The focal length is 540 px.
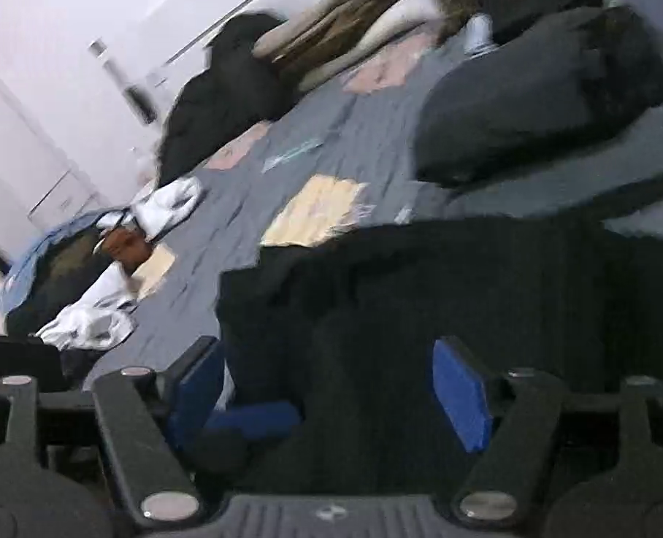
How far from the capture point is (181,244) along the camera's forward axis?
1173 millimetres

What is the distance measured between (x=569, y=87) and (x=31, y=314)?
112.3 centimetres

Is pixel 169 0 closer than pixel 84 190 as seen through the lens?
Yes

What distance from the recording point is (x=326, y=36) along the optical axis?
131.0 cm

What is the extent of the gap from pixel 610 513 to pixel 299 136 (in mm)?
1172

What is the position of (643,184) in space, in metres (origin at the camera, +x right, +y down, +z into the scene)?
(0.273, -0.069, 0.416)

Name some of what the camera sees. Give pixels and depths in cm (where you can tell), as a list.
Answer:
- black garment (483, 297)
- bed (322, 136): 108.8 cm

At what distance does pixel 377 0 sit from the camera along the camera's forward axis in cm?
125.1

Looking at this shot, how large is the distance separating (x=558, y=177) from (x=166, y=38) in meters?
1.782

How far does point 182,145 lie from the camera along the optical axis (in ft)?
5.173

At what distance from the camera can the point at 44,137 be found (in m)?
2.551

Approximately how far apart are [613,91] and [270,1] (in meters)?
1.432

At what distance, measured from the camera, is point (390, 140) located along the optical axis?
2.917 ft

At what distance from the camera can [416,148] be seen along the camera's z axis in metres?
0.544

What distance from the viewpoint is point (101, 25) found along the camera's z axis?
1928 millimetres

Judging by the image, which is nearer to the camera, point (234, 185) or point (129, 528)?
point (129, 528)

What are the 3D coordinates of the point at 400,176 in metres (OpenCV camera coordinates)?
(0.100, -0.133, 0.775)
